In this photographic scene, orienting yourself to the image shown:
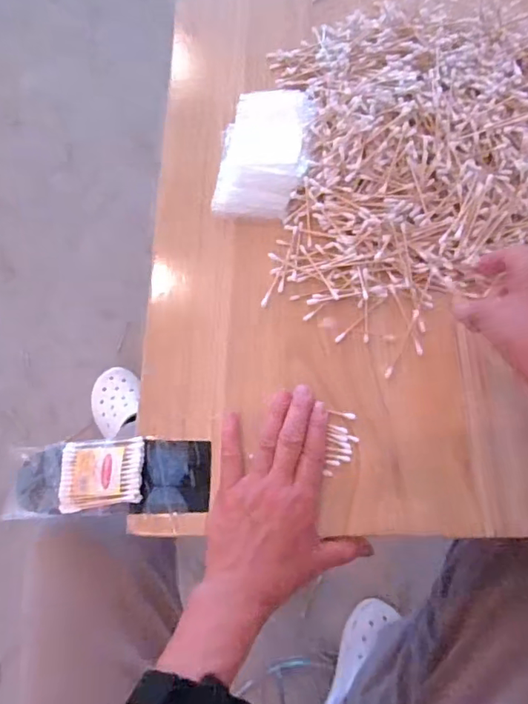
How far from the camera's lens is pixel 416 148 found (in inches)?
19.39

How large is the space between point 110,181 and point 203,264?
2.849ft

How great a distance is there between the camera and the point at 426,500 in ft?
1.387

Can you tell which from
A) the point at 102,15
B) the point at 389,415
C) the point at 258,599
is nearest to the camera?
the point at 258,599

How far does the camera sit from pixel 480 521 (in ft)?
1.363

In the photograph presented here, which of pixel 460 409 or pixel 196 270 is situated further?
pixel 196 270

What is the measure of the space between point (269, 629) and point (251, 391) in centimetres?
55.0

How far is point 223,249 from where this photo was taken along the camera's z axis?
0.516 m

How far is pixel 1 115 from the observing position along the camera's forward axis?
1.307 m

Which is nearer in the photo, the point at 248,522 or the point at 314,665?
the point at 248,522

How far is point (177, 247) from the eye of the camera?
51.0cm

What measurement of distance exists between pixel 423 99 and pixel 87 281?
793mm

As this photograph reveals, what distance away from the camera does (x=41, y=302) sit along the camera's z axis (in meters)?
1.069

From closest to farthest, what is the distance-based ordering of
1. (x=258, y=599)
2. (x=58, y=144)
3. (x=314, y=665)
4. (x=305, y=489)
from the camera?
1. (x=258, y=599)
2. (x=305, y=489)
3. (x=314, y=665)
4. (x=58, y=144)

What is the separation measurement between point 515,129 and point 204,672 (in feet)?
1.770

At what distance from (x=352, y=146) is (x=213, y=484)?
35.4 centimetres

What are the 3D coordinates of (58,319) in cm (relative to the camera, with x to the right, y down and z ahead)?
(-43.2, -6.8, 106.1)

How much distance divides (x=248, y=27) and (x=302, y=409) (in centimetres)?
49.4

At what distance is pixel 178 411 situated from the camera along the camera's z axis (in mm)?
452

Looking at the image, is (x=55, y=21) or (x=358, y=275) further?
(x=55, y=21)

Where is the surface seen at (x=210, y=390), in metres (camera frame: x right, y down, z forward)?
(-0.049, 0.035, 0.460)

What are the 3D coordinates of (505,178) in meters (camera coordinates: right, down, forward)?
(0.235, -0.169, 0.492)

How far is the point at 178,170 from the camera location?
0.543 meters
